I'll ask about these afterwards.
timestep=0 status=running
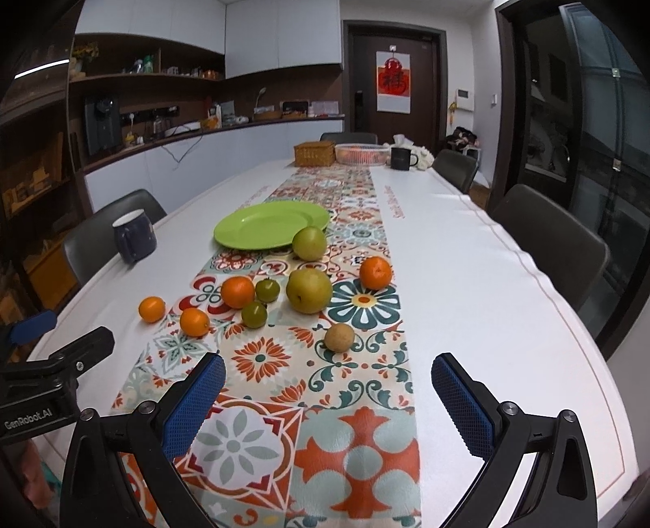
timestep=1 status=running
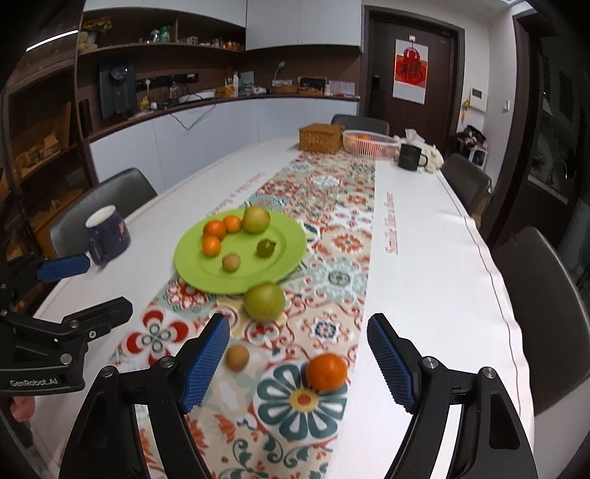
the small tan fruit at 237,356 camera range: 21.0 centimetres
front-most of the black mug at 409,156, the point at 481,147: the black mug at 409,156
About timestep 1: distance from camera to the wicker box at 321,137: 81.9 centimetres
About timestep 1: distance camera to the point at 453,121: 149.0 centimetres
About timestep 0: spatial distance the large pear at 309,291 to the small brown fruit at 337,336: 5.6 centimetres
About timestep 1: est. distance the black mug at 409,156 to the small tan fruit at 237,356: 84.8 centimetres
